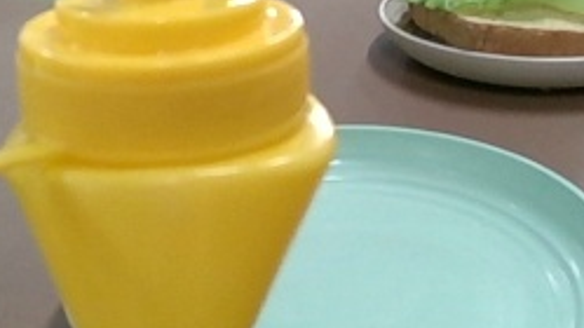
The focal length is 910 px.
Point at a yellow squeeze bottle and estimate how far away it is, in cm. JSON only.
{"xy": [181, 132], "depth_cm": 10.3}
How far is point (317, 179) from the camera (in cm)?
11.1
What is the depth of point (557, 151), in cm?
44.1
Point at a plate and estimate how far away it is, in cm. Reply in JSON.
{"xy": [451, 284], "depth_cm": 33.4}
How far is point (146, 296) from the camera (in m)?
0.11
